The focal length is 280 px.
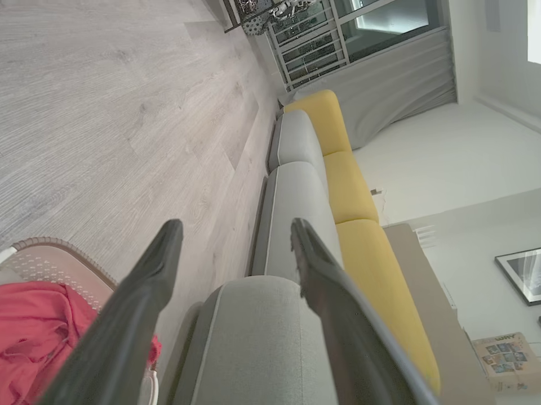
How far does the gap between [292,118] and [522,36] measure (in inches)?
86.95

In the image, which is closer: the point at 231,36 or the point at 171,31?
the point at 171,31

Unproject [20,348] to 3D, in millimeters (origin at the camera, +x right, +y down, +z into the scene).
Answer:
(-314, 186, 311)

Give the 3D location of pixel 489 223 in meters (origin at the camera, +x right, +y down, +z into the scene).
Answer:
(1.719, 0.165, 2.284)

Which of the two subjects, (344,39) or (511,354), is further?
(344,39)

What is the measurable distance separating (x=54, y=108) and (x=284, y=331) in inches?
27.76

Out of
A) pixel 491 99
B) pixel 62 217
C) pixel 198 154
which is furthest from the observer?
pixel 491 99

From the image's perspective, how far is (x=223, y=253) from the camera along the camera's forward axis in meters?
1.091

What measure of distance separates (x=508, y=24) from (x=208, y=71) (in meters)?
2.977

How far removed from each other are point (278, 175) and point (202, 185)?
0.842 meters

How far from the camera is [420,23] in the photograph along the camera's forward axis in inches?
130.88

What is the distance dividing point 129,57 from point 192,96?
1.277 ft

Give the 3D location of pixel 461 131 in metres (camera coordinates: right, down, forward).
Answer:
(2.016, -0.760, 3.035)

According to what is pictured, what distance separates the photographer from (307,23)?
3485 millimetres

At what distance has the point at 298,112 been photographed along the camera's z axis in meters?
2.812

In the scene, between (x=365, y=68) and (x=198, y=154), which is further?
(x=365, y=68)

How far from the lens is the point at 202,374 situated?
587mm

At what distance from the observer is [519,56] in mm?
2617

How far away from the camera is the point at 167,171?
0.882 metres

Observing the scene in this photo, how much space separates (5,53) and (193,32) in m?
1.181

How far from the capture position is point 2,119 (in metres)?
0.436

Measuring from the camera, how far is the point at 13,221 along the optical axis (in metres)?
0.418

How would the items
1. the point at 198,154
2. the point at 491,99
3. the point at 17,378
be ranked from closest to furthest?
1. the point at 17,378
2. the point at 198,154
3. the point at 491,99
